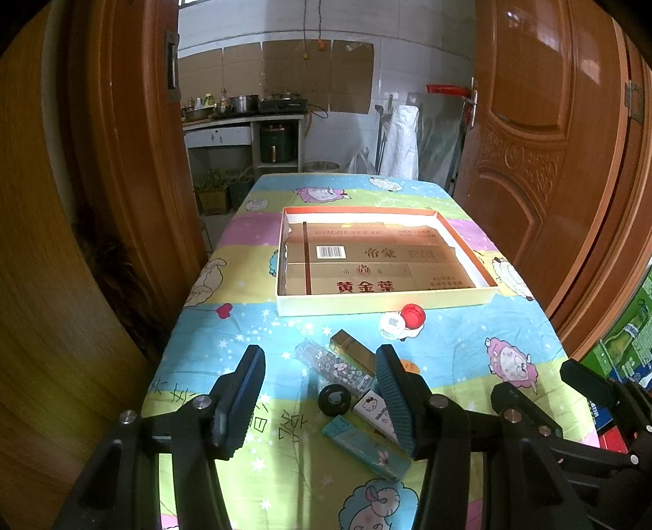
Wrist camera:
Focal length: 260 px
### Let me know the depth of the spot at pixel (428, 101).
1655 mm.

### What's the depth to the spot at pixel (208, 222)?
1818 mm.

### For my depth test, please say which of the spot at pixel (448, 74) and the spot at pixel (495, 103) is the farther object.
The spot at pixel (448, 74).

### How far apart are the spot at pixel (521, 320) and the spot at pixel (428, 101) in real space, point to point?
1992 mm.

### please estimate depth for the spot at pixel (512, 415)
59 mm.

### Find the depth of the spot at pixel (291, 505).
137 mm.

